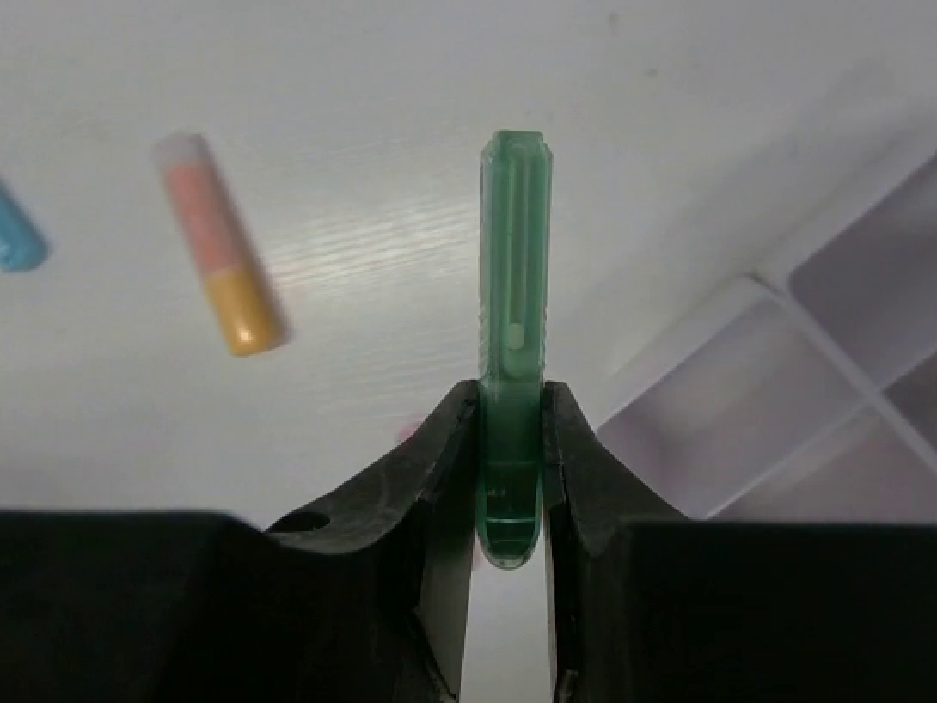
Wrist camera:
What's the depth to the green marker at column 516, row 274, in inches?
4.8 in.

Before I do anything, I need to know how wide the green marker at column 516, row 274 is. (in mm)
12 mm.

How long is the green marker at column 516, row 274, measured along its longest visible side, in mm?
85 mm.

